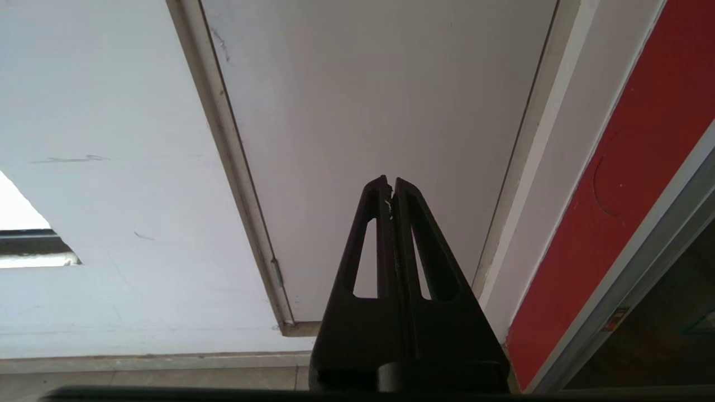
The distance from the camera to the surface at [321, 113] is 62.3 cm.
The surface at [49, 364] sits 117.1 cm from the camera.
Along the camera's viewing axis, the surface at [648, 115] is 51.5 cm out.
In this image, the depth of the surface at [582, 183] is roughly 67.2 cm.
The z-distance from the camera to the surface at [115, 254] is 82.2 cm.
Between the surface at [313, 137] and the surface at [112, 270], the nearer to the camera turns out to be the surface at [313, 137].
The distance of the surface at [313, 137] from the surface at [112, 270] is about 61.0 cm.
